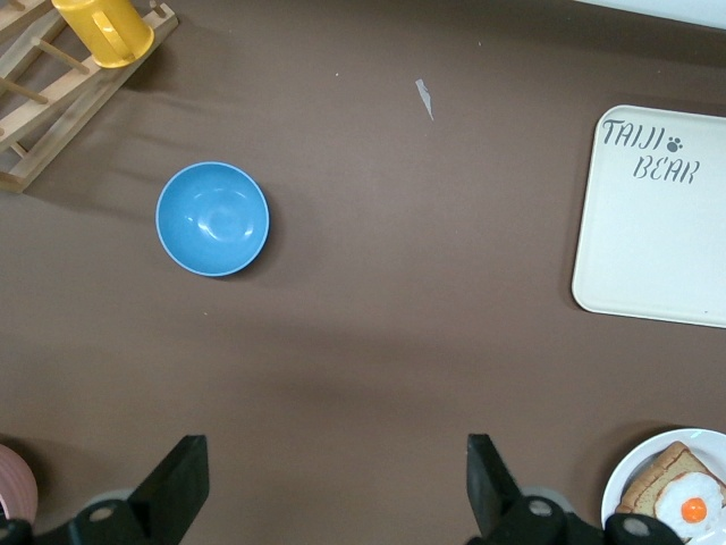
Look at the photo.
Starting from the blue bowl at (212,215), which way in the image do you go to reach the white plate at (707,443): up or down? down
To place the white plate at (707,443) at the blue bowl at (212,215), which direction across the image would it travel, left or right? left
Is the blue bowl at (212,215) thinner than 20 cm in width? Reply YES or NO. YES
